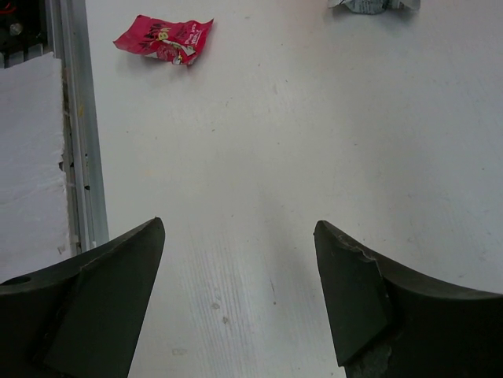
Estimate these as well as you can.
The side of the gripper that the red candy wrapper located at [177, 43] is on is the left.
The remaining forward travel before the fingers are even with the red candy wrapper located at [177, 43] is 0.26 meters.
